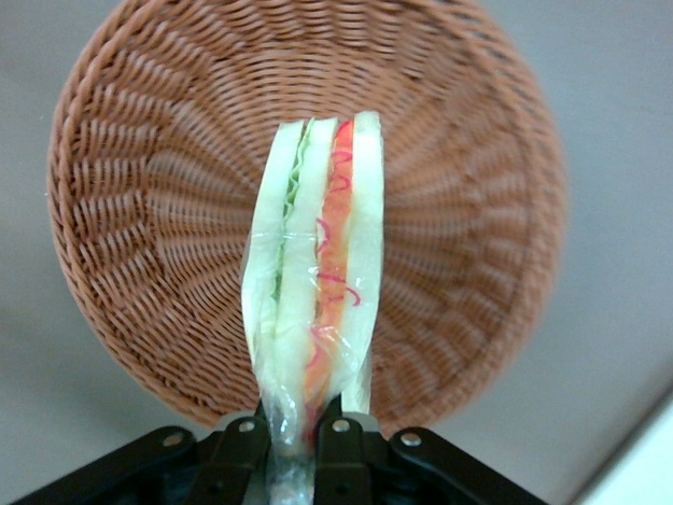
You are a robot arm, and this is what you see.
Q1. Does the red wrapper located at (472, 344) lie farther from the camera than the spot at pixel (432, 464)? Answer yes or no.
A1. I'd need a view that shows the red wrapper, and this one doesn't.

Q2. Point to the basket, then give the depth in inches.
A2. (152, 211), 11.3 in

